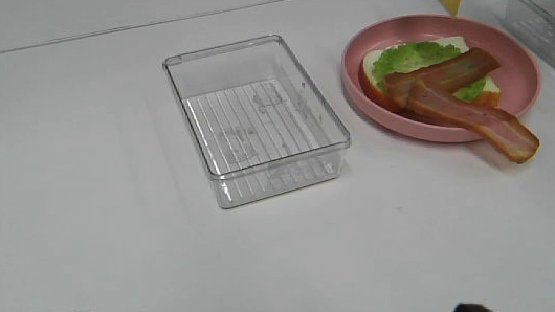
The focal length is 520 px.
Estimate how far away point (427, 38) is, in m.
0.63
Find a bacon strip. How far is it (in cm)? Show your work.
Position in the image: (497, 126)
Edge pixels: (412, 87), (537, 150)
Apparent size = √((537 − 412)² + (150 − 87)²) = 140 px
Real size ≈ 13.1 cm
Depth = focal length × real size / apparent size = 520 × 13.1 / 140 = 48.7 cm
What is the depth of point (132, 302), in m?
0.41
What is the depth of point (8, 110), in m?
0.56
